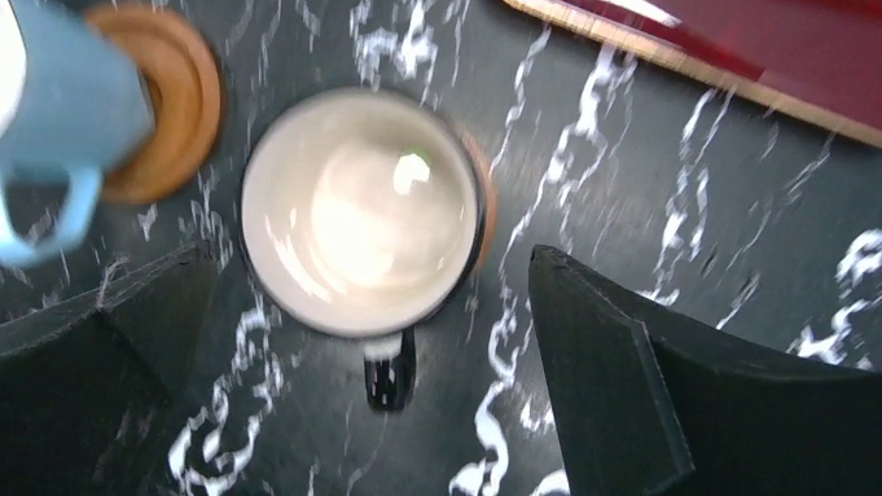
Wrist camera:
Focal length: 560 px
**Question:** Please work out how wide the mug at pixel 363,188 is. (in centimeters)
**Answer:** 8.3 centimeters

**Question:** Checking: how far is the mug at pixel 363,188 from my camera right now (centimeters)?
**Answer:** 22.3 centimeters.

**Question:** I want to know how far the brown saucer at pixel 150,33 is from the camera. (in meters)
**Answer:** I'd say 0.308 meters.

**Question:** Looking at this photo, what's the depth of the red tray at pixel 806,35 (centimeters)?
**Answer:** The depth is 27.9 centimeters.

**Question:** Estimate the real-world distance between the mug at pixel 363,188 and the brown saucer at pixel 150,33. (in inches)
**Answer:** It's about 6.8 inches.

